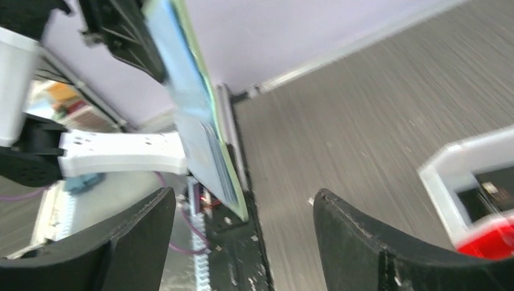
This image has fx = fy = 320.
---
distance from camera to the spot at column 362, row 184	0.550 meters
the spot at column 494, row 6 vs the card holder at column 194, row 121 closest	The card holder at column 194, row 121
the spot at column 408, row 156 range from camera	0.547 meters
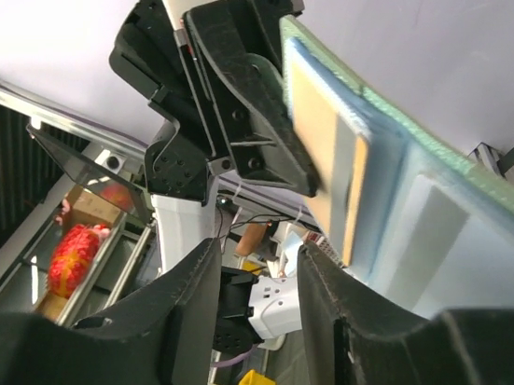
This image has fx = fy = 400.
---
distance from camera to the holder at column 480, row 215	0.111 meters
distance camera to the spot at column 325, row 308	0.083 meters
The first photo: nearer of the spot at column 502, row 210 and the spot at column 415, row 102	The spot at column 502, row 210
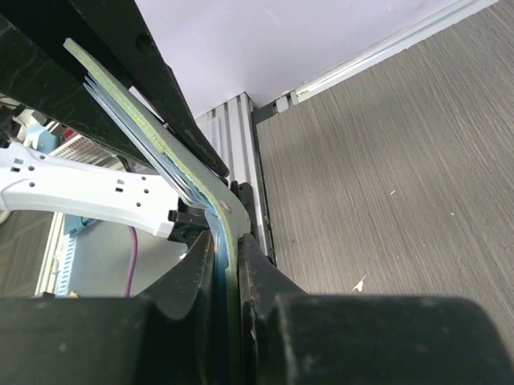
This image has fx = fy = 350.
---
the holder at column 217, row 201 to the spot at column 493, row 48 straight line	0.493 meters
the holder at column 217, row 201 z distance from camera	0.116 meters
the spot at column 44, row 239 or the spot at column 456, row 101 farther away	The spot at column 44, row 239
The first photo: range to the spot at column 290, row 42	0.801 meters
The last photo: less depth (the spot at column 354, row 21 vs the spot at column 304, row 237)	The spot at column 304, row 237
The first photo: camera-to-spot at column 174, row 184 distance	0.718 meters
